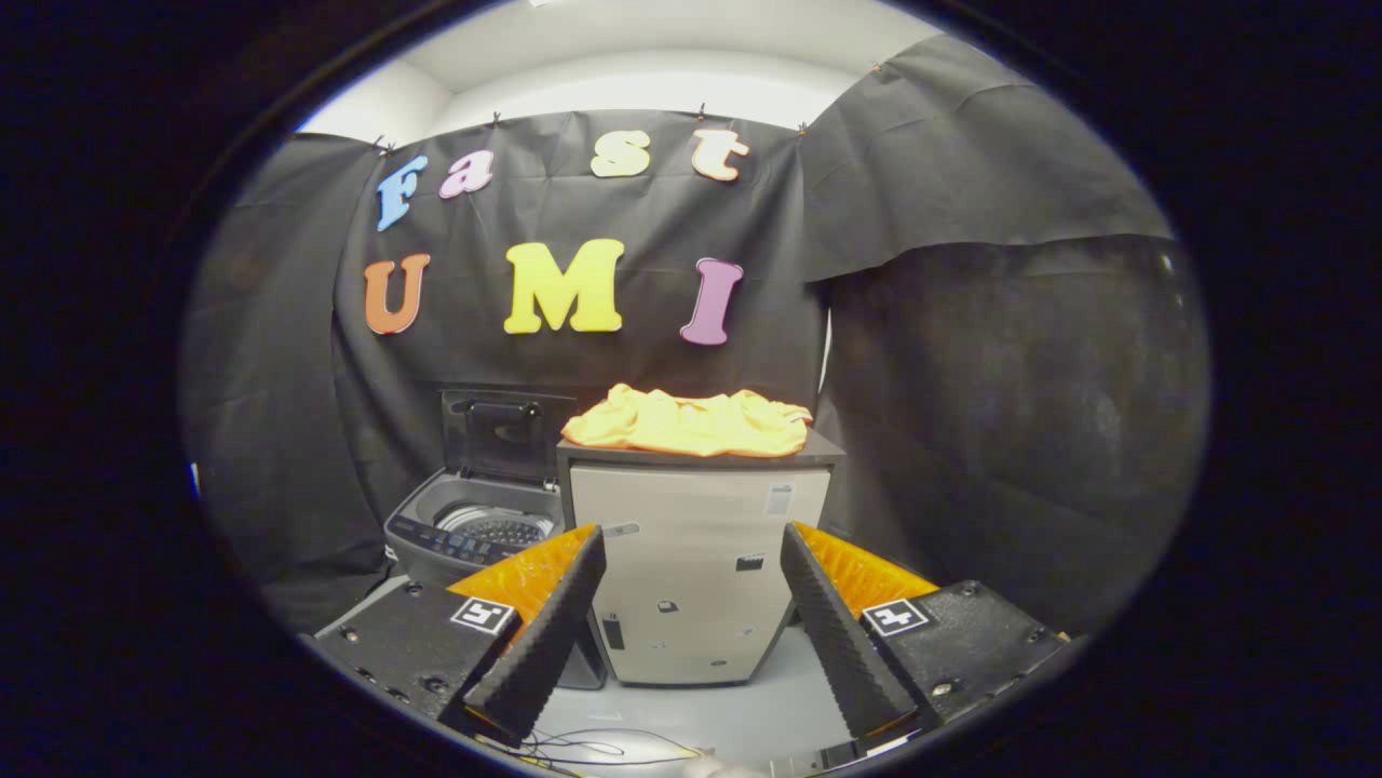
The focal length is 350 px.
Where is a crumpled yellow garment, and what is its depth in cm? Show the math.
Position in the image: (691, 424)
Endpoints: (574, 417), (808, 427)
Apparent size = √((808 − 574)² + (427 − 417)²) = 234 px
Physical size ≈ 34.3 cm
Distance from the camera = focal length × physical size / apparent size = 350 × 34.3 / 234 = 51.3 cm
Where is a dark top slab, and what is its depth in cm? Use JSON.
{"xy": [821, 448], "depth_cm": 45.3}
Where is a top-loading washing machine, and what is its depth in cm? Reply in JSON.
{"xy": [475, 530], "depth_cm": 59.8}
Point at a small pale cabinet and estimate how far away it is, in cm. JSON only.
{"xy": [696, 573], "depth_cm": 46.4}
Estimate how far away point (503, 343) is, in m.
0.931
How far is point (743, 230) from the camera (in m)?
0.945
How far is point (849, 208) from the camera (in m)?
0.676
